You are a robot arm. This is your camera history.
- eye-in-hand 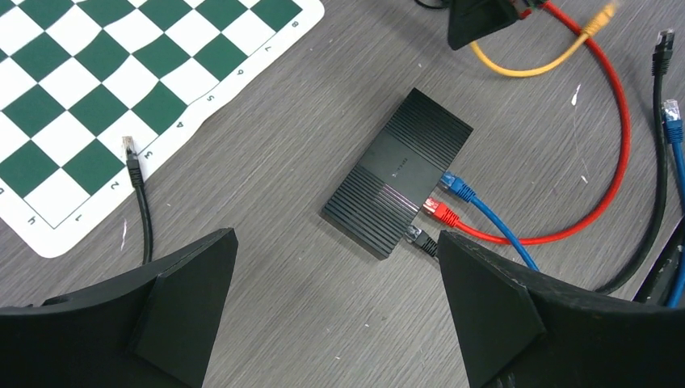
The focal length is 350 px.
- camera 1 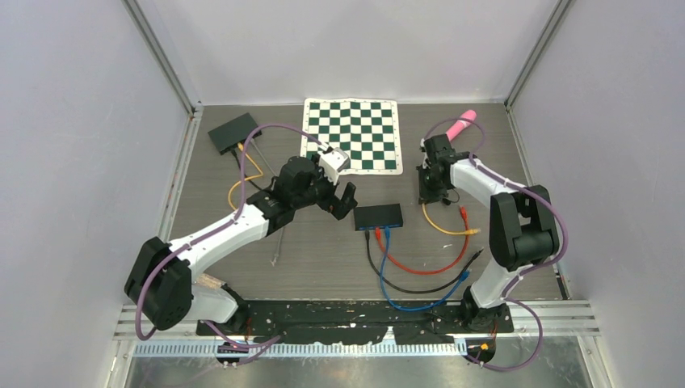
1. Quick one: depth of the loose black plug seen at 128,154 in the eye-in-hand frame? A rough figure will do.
I'd say 29 cm.
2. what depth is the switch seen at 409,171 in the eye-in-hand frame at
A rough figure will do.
Maybe 29 cm.
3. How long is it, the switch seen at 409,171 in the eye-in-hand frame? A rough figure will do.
Roughly 14 cm at its longest.
